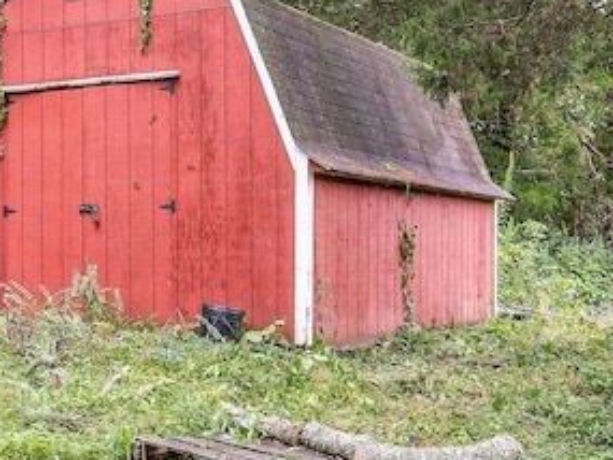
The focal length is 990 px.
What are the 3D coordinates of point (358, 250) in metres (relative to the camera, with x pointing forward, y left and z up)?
(9.59, -0.49, -0.19)

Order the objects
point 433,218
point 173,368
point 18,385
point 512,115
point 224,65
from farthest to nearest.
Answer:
point 512,115, point 433,218, point 224,65, point 173,368, point 18,385

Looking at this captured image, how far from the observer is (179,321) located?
906 cm

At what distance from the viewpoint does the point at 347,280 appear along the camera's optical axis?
9430 mm

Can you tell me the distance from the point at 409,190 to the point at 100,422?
5978 mm

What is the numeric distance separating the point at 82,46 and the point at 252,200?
7.80 ft

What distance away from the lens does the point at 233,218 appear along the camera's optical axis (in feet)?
29.4

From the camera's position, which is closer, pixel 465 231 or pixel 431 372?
pixel 431 372

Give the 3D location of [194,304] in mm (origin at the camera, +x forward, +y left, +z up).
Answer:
(9087, 1028, -676)

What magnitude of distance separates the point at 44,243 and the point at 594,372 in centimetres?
527

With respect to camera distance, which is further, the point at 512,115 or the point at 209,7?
the point at 512,115

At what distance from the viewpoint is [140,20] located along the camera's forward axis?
30.4 feet

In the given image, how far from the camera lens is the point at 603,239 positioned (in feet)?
67.2

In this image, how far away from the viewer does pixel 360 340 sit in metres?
9.69

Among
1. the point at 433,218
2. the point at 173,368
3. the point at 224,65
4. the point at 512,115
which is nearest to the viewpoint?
the point at 173,368

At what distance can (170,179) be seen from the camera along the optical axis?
9.19m

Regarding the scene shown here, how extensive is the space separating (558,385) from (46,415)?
12.7ft

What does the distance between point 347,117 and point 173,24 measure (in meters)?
2.03

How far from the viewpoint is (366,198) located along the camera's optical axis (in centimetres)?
973

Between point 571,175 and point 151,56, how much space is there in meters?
11.8

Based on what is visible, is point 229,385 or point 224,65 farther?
point 224,65

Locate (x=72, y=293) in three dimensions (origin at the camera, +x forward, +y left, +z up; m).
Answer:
(8.97, 2.14, -0.58)

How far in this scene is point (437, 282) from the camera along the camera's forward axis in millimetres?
11590
